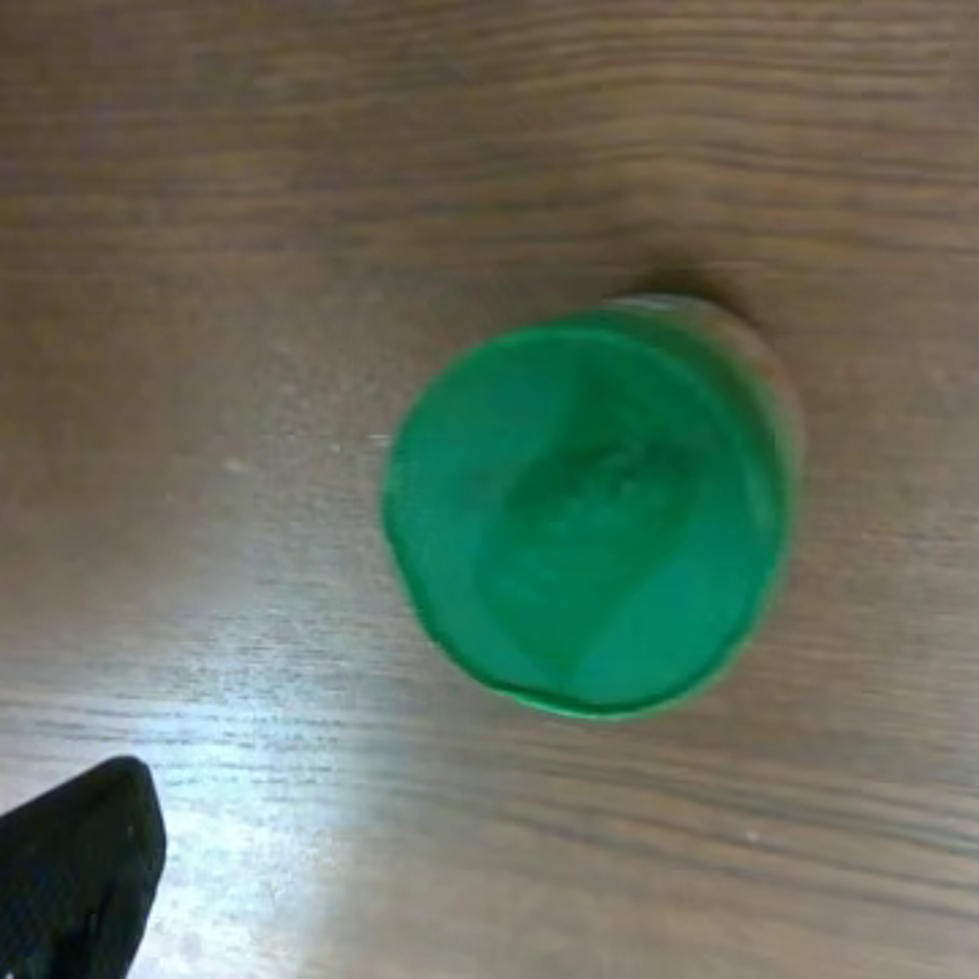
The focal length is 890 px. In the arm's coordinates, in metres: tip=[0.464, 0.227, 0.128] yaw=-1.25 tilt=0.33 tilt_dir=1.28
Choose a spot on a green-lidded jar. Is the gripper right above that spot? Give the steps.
Green-lidded jar: at (591, 479)
Spot straight below the gripper: (673, 642)
Offset right in the picture ≈ -0.014 m
Offset up in the picture ≈ 0.026 m
Picture right, in the arm's axes = (cos(yaw), sin(yaw)) = (cos(-1.25), sin(-1.25)) = (0.315, -0.949)
Picture up, in the arm's axes = (-sin(yaw), cos(yaw)) = (0.949, 0.315)
Move = offset right * picture right + offset up * picture up = -0.014 * (0.315, -0.949) + 0.026 * (0.949, 0.315) = (0.020, 0.021) m
New position = tip + move = (0.464, 0.227) + (0.020, 0.021) = (0.484, 0.248) m
Length of the move = sqrt(0.020^2 + 0.021^2) = 0.029 m
Lined up (within 0.02 m)? 0.029 >= 0.02, so no
